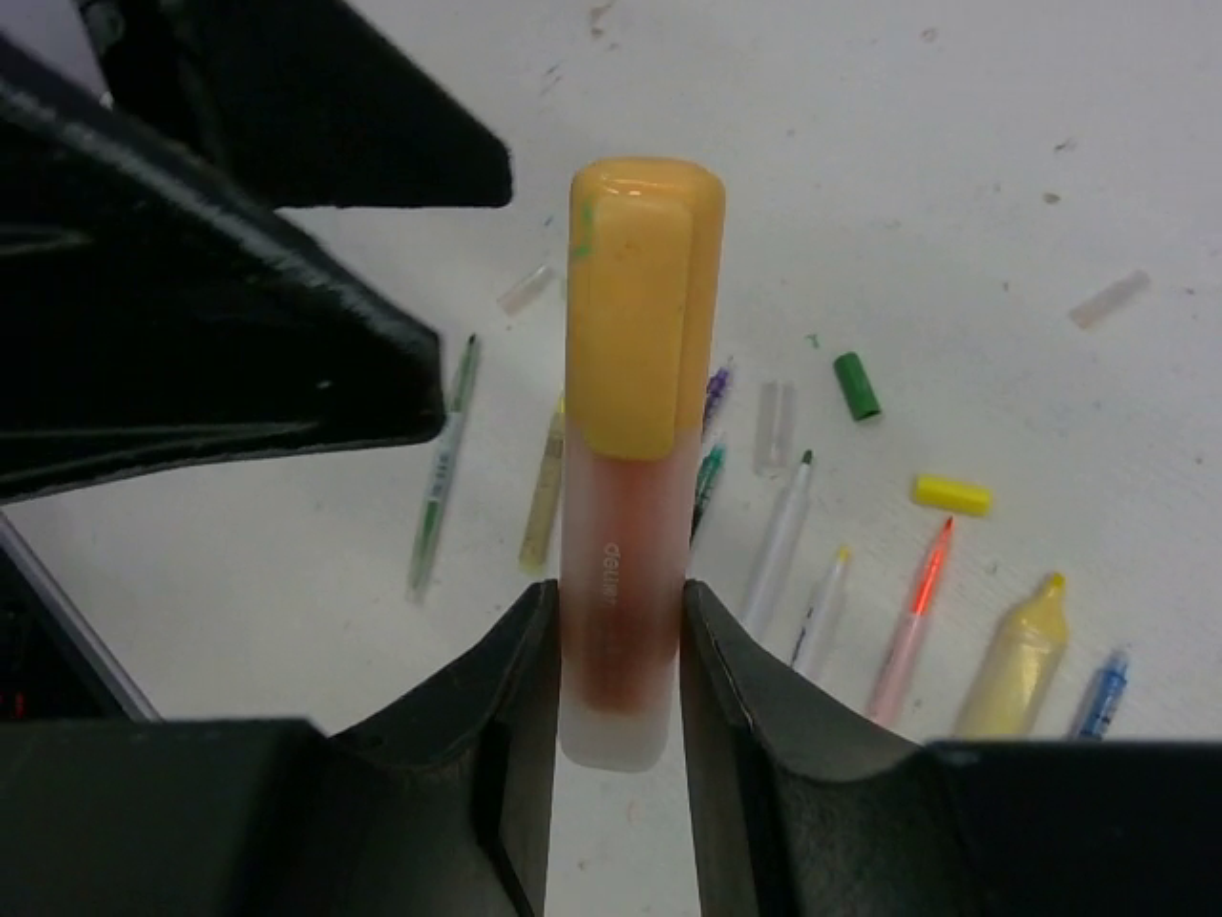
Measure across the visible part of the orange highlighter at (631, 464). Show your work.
Physical size ≈ 2.1 cm
Endpoints: (565, 461), (695, 467)
Size in the image = √((695 − 565)² + (467 − 461)²) = 130 px
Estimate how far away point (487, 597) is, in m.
0.377
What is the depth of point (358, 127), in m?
0.146
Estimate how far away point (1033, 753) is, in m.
0.033
